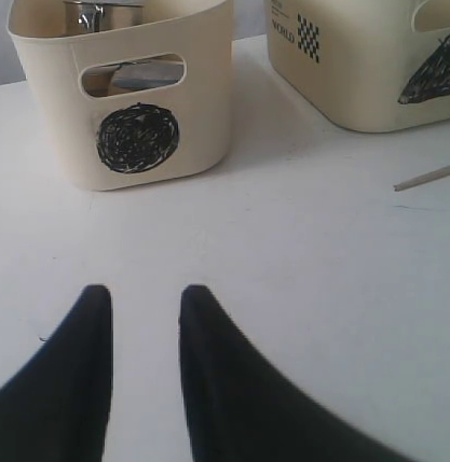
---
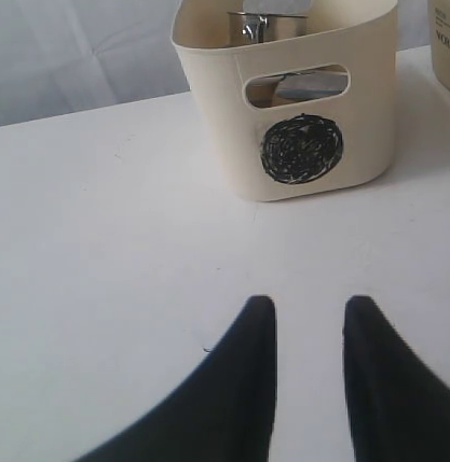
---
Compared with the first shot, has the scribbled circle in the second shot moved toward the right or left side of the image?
right
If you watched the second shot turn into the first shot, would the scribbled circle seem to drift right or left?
left
